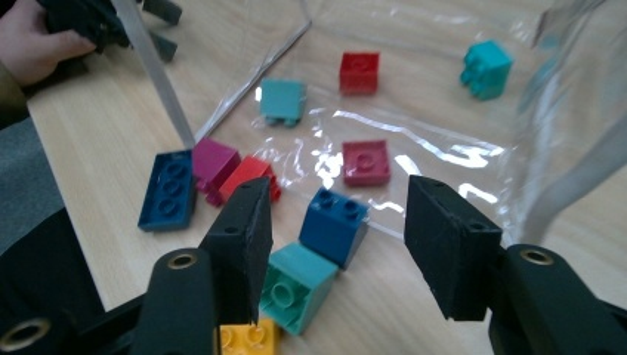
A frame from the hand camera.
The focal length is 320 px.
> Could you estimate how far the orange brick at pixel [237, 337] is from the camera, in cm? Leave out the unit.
15.6
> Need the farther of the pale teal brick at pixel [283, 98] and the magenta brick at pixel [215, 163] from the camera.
pale teal brick
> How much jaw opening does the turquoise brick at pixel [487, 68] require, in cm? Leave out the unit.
3.3
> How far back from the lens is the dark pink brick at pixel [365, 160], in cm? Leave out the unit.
22.4
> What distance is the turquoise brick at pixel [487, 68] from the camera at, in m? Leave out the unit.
0.235
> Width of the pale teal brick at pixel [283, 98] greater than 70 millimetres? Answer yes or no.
no
